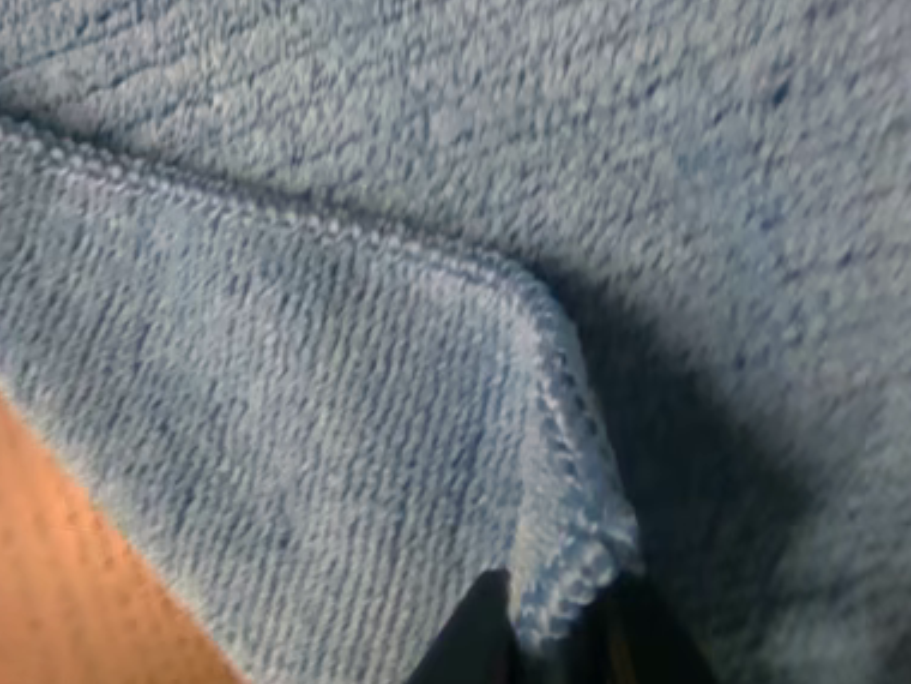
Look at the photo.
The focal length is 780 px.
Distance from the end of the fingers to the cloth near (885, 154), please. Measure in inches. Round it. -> About 3 in.
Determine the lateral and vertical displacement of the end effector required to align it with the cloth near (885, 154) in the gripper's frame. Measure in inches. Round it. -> Right 2 in, then up 2 in.
